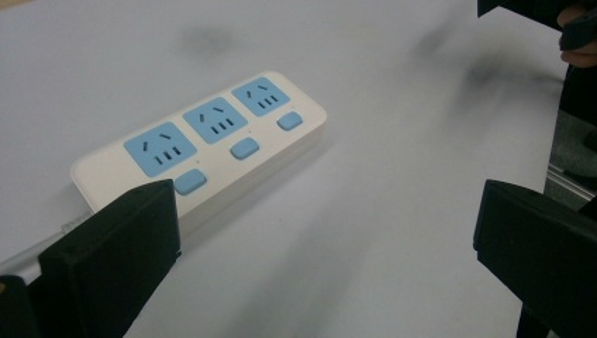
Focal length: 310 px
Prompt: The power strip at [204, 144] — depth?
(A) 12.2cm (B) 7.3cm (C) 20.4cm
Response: C

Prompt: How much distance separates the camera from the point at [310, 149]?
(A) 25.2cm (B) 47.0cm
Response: A

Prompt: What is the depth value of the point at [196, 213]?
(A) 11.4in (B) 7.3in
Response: B

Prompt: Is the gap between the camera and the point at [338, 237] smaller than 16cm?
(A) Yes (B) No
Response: B

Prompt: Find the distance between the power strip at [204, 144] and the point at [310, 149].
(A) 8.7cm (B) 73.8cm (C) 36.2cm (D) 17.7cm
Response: A

